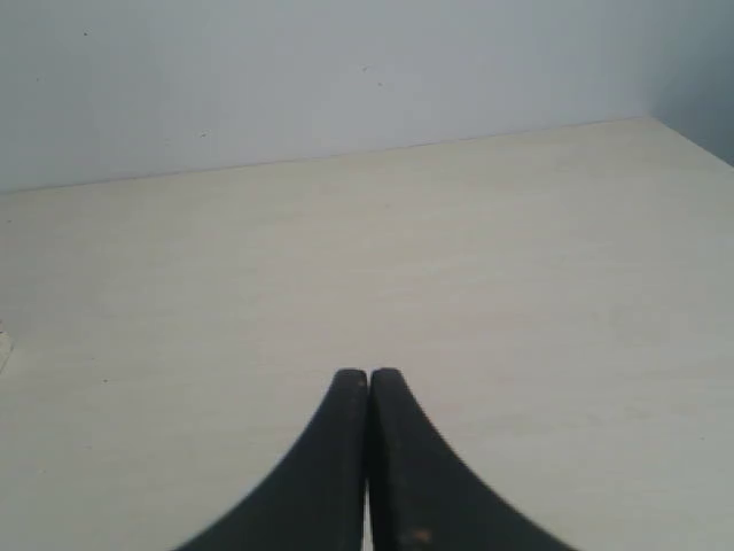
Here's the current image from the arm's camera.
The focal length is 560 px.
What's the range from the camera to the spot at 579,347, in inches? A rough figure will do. 15 inches
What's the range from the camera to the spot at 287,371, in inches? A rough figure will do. 15 inches
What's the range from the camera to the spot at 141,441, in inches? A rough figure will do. 14 inches
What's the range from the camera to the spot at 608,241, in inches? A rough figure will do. 19 inches
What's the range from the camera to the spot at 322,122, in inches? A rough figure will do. 26 inches
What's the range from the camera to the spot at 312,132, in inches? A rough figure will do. 26 inches
